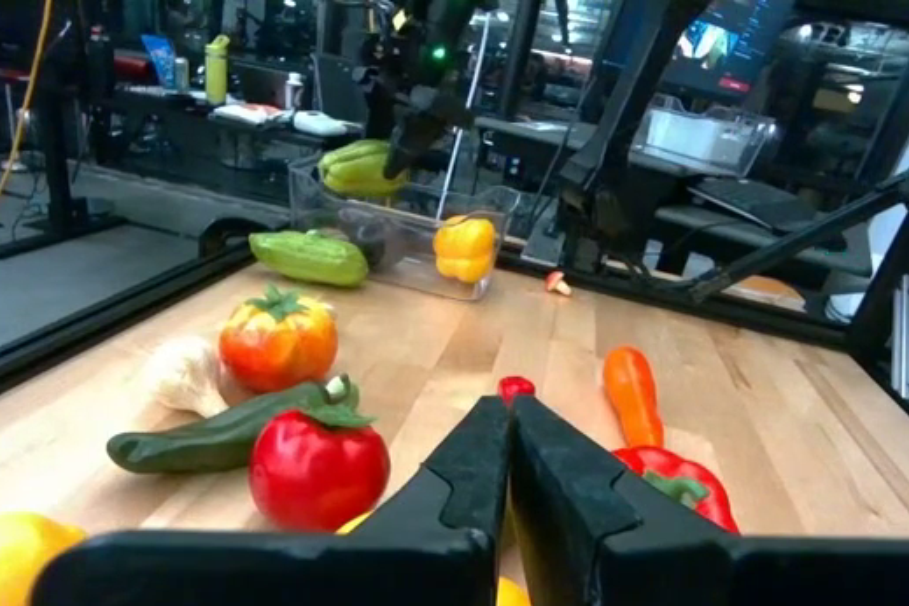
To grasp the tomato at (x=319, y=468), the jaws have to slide left.
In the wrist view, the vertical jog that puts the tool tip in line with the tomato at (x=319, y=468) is 10.8 cm down.
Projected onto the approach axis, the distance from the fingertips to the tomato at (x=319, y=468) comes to 14.0 cm.
